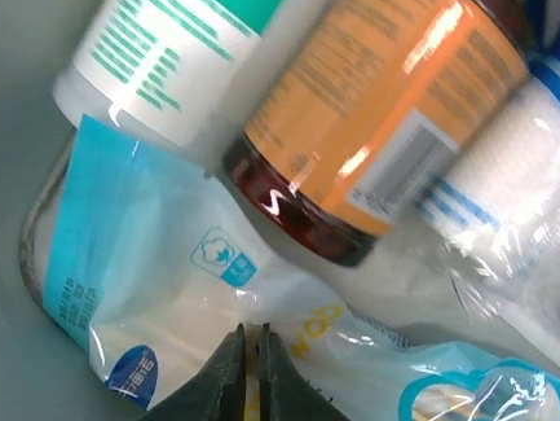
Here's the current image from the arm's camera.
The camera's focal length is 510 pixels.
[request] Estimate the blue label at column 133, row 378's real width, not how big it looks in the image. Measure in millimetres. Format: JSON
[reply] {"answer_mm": 13}
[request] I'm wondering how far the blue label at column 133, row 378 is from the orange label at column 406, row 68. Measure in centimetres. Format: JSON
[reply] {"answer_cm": 11.0}
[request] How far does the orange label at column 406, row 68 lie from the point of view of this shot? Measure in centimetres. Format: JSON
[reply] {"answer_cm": 10.1}
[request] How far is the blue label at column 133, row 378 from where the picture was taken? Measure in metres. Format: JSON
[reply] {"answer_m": 0.150}
